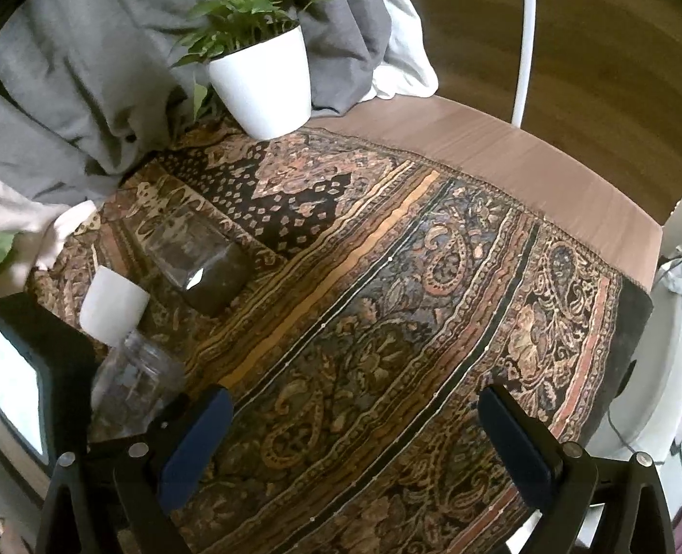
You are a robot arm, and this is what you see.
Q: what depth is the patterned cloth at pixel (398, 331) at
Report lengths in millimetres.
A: Its depth is about 205 millimetres.
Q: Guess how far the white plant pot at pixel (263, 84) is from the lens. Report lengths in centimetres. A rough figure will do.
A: I'd estimate 31 centimetres.
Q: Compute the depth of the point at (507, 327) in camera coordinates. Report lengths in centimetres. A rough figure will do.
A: About 19 centimetres.
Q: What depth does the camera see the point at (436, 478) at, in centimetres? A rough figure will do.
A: Approximately 15 centimetres.
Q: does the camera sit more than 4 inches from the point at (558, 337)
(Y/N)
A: Y
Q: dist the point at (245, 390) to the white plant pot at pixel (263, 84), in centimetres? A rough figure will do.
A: Estimated: 35 centimetres.
